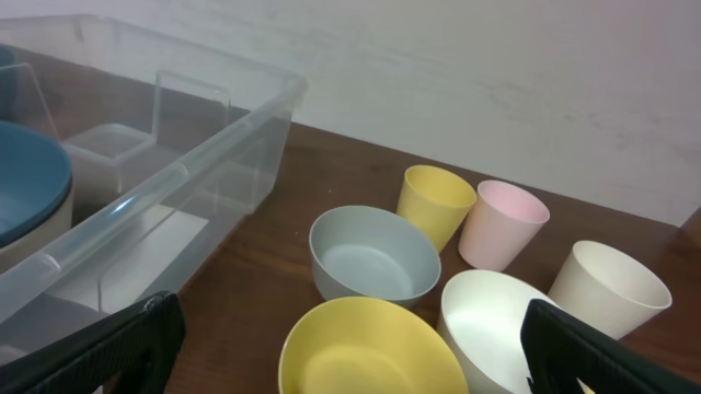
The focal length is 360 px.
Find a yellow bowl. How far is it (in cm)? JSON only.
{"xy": [362, 348], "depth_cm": 27.0}
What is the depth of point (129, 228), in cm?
17.3
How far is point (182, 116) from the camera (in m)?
0.423
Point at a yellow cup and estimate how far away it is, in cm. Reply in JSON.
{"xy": [427, 209], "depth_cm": 34.0}
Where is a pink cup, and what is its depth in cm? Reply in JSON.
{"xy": [507, 217], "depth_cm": 34.1}
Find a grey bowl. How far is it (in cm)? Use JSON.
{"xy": [374, 253], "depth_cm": 36.9}
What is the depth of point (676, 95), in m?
0.517
